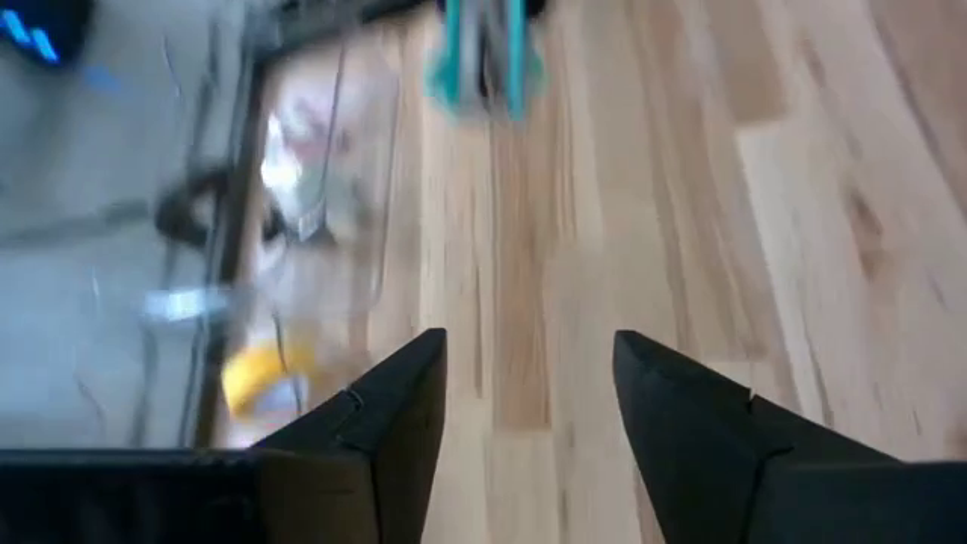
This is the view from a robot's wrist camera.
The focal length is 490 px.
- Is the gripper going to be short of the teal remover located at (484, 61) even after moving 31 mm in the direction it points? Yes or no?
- yes
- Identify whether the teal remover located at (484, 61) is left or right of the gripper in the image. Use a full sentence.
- Compared with the jaws, the teal remover located at (484, 61) is off to the left.
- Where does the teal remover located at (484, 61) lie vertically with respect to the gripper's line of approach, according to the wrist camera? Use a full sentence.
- In the wrist view, the vertical jog that puts the tool tip in line with the teal remover located at (484, 61) is 66 mm up.
